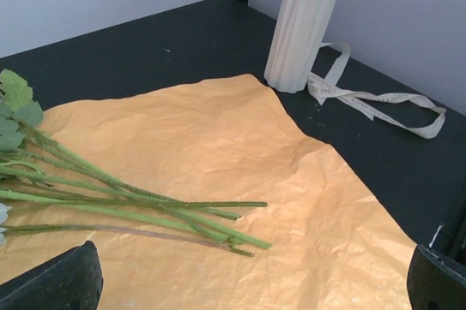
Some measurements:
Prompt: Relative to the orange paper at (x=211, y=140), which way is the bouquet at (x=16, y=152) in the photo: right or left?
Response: left

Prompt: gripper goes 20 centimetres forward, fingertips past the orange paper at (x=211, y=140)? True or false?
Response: False

